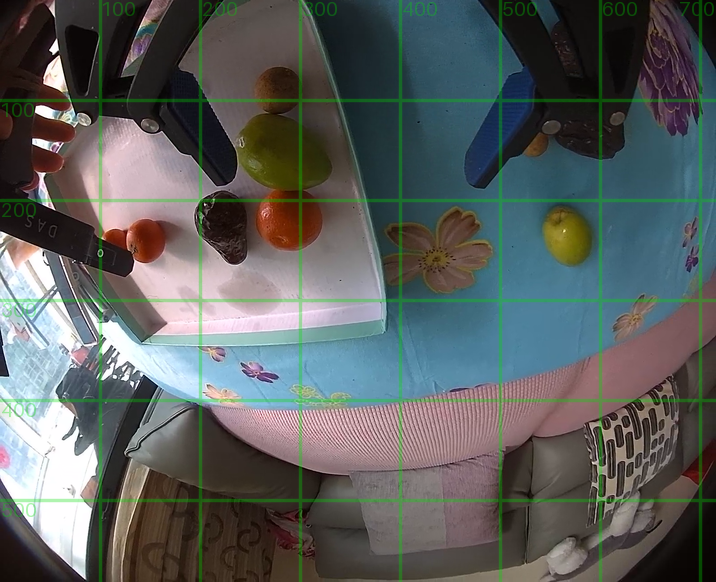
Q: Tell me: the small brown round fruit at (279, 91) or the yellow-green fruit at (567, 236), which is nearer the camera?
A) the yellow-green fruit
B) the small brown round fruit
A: B
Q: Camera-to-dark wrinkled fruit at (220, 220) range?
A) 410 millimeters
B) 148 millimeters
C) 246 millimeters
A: B
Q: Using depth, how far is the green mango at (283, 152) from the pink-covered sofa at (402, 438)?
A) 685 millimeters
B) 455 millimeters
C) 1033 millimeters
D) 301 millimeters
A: B
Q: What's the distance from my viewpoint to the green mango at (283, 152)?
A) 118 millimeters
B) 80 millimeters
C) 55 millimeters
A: A
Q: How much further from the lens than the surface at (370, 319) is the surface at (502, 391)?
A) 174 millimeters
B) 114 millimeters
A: B
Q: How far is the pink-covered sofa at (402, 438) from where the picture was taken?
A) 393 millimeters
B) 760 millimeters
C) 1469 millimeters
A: A
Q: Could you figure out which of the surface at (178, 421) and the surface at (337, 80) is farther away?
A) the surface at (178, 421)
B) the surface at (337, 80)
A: A
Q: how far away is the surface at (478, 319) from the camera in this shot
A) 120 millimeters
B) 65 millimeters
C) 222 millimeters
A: C
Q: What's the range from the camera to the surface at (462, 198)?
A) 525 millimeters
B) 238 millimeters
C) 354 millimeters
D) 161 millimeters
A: D
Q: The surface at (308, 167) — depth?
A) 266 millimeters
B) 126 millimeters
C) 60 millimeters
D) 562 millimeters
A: B
